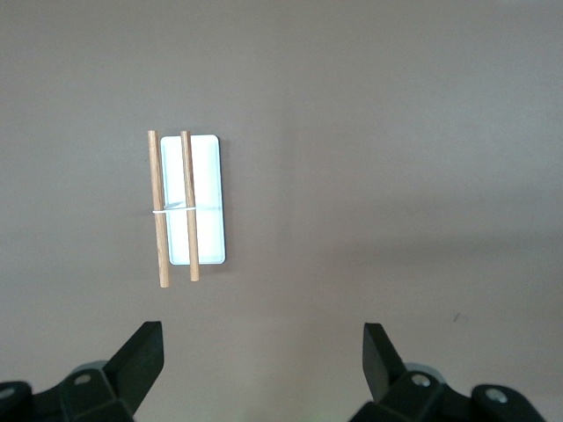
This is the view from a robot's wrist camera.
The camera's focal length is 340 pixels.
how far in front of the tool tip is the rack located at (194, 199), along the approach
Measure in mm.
422 mm
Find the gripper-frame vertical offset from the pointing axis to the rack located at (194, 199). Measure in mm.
52 mm up
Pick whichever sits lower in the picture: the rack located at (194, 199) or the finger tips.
the finger tips
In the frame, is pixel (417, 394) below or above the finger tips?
below
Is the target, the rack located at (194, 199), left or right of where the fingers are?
left
